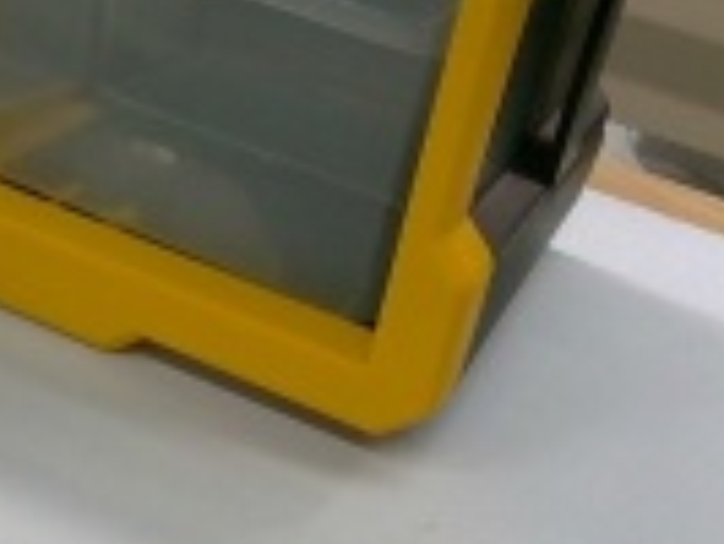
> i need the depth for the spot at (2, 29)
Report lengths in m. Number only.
0.27
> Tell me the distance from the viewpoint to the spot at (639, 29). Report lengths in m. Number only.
1.40
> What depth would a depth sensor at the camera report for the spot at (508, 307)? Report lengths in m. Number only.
0.34
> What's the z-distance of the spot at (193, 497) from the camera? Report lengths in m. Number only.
0.24
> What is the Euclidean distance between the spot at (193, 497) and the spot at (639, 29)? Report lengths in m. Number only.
1.26
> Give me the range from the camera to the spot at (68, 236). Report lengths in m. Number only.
0.27
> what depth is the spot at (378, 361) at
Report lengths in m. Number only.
0.25
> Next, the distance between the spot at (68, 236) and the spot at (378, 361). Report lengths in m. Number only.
0.08
